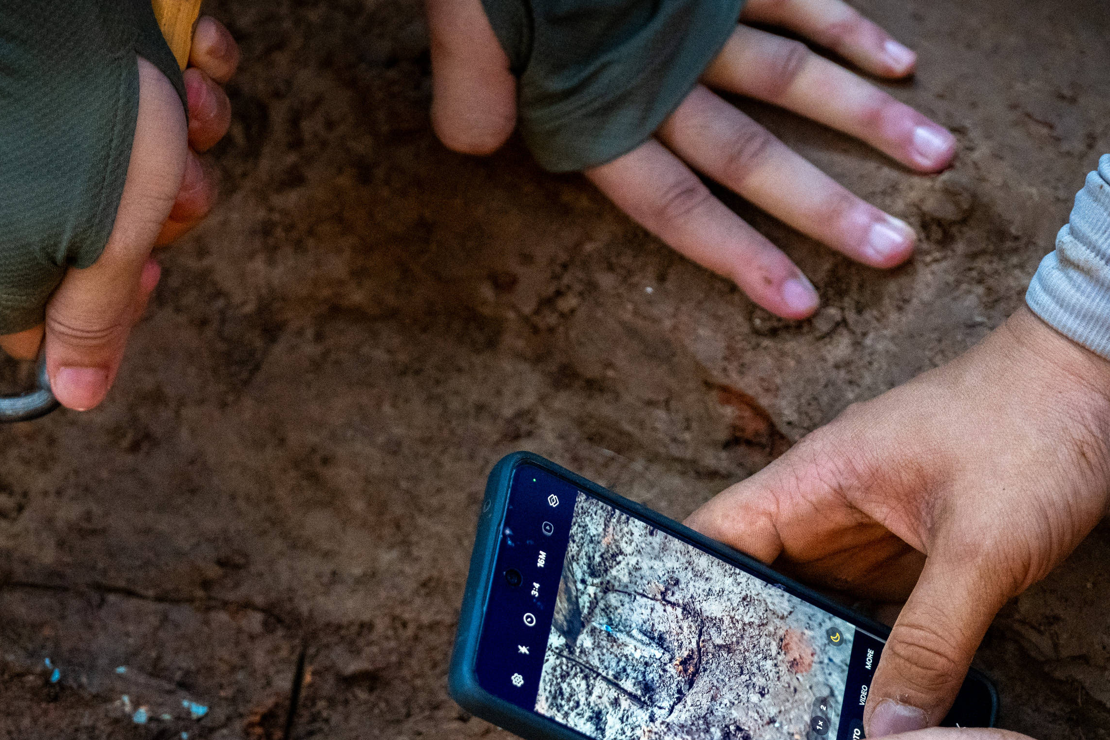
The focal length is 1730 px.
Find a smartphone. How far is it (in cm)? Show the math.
Location: (656, 643)
Edge pixels: (472, 576), (988, 725)
Size in the image = √((988 - 472)² + (725 - 576)²) = 537 px
Real size ≈ 16.4 cm
Depth = focal length · real size / size in the image = 1730 · 16.4 / 537 = 52.8 cm
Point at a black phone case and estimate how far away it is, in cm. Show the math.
Location: (547, 726)
Edge pixels: (465, 614), (992, 685)
Size in the image = √((992 - 465)² + (685 - 614)²) = 532 px
Real size ≈ 15.5 cm
Depth = focal length · real size / size in the image = 1730 · 15.5 / 532 = 50.4 cm
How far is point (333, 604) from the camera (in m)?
0.667
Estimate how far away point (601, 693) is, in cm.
51.6
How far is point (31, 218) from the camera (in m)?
0.514
